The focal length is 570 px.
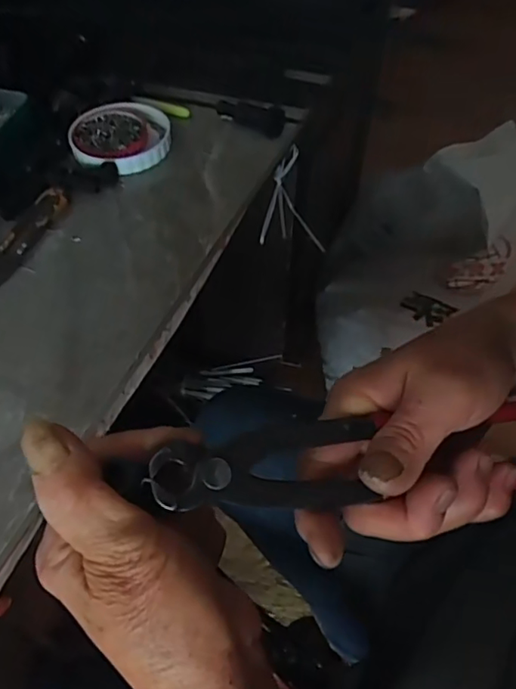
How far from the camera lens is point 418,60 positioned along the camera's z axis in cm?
99.7

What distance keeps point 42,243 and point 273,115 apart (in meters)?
0.247

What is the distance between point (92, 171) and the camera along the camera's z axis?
1.643ft

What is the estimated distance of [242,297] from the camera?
3.452ft

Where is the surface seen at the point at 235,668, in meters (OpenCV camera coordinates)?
(-0.008, 0.113, 0.192)

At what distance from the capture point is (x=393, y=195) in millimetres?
1104

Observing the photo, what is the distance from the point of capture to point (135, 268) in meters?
0.437

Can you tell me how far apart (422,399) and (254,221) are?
73.1 cm

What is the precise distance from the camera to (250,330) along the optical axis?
113.8cm

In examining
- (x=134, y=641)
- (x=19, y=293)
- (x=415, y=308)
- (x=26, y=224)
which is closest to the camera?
(x=134, y=641)

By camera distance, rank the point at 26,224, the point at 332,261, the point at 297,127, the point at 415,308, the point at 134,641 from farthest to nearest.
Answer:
1. the point at 332,261
2. the point at 415,308
3. the point at 297,127
4. the point at 26,224
5. the point at 134,641

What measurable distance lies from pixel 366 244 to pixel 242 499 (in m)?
1.009

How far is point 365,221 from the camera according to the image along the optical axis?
114.2 cm

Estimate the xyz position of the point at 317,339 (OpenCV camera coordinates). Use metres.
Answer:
(0.122, -0.010, 1.190)

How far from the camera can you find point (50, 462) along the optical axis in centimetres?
19.6

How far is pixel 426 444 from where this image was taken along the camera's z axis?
0.239 m

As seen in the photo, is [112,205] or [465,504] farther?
[112,205]

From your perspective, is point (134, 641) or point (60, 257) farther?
point (60, 257)

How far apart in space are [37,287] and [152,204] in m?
0.124

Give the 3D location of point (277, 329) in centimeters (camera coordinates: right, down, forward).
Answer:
(3.8, -2.9, 112.5)

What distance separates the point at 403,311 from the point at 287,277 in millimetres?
215

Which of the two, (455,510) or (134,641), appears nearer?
(134,641)

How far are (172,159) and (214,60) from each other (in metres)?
0.266
